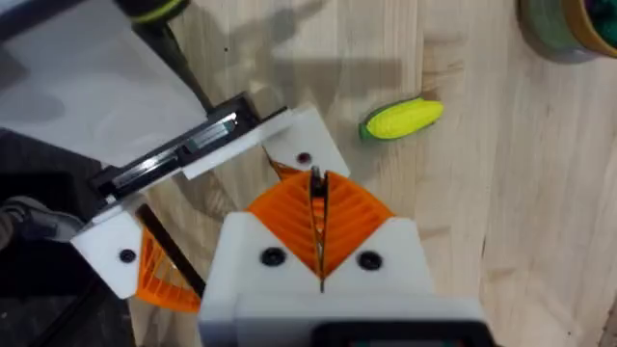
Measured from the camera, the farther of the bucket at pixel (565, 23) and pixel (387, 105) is pixel (387, 105).
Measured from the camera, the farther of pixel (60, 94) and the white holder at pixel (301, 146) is the white holder at pixel (301, 146).
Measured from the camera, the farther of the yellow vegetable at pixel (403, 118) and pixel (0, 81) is the yellow vegetable at pixel (403, 118).
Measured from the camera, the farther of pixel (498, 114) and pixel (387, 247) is pixel (498, 114).
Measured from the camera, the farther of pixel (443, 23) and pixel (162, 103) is pixel (443, 23).
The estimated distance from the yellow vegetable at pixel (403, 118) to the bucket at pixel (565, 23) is 15.7 centimeters.
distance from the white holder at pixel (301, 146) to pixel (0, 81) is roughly 14.5 centimeters
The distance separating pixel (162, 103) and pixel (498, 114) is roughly 36.5 centimeters.
